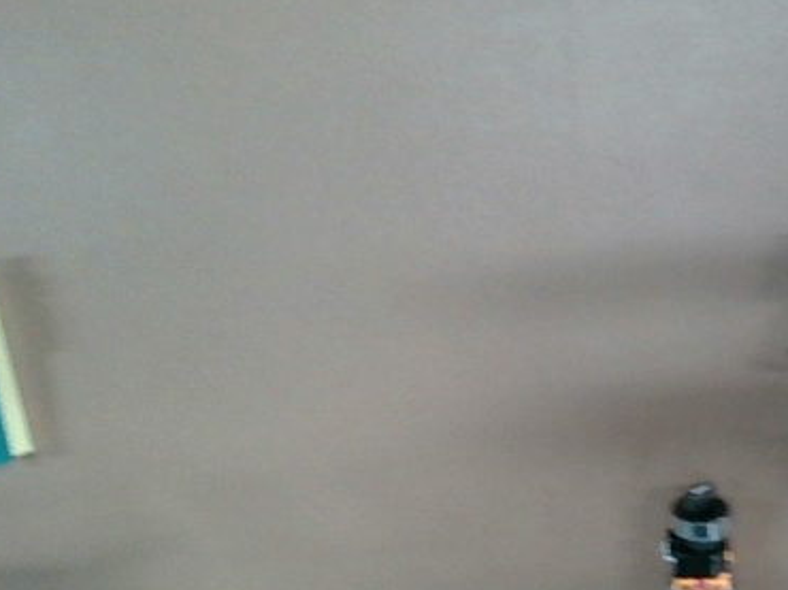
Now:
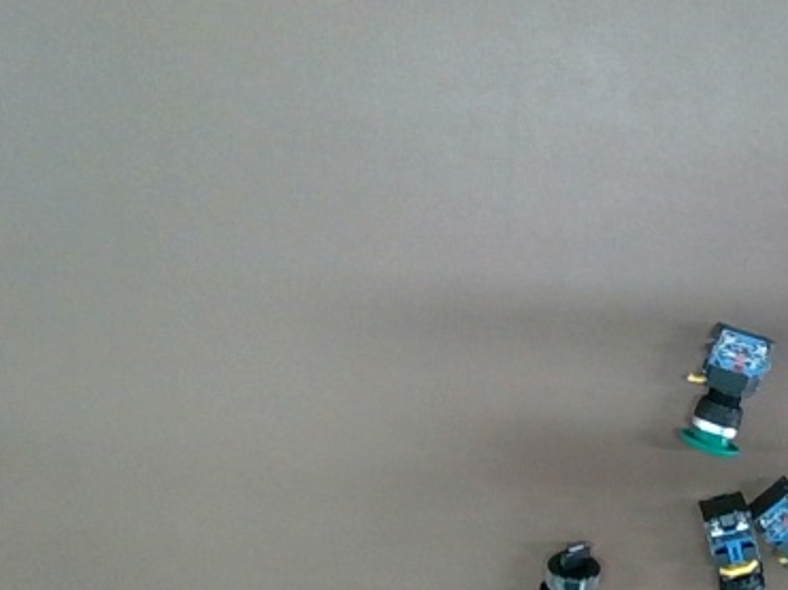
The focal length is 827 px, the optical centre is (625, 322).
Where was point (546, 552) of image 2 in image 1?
[669, 498]
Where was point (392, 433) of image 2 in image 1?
[491, 392]
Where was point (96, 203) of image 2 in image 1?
[161, 197]
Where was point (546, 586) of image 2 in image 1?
[674, 533]
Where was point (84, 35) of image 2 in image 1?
[118, 24]
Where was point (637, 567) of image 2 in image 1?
[769, 502]
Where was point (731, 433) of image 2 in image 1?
out of view
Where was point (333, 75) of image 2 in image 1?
[371, 21]
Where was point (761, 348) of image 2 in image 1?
out of view
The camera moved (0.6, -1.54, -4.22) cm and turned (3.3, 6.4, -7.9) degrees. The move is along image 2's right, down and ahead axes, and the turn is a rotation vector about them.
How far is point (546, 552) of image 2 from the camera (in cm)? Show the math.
Same point in image 1: (669, 498)
Lens distortion: small
With the camera's turn undone = (669, 498) rotated by (-3.3, -6.4, 7.9) degrees = (548, 547)
Disparity in y = 547 - 552 = -5 px, too small to triangulate
Depth by eye ≈ 54.7 cm
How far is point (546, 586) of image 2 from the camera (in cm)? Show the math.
Same point in image 1: (674, 533)
Lens distortion: small
With the camera's turn undone = (674, 533) rotated by (-3.3, -6.4, 7.9) degrees = (548, 583)
Disparity in y = 583 - 586 = -3 px, too small to triangulate
Depth by eye ≈ 53.5 cm
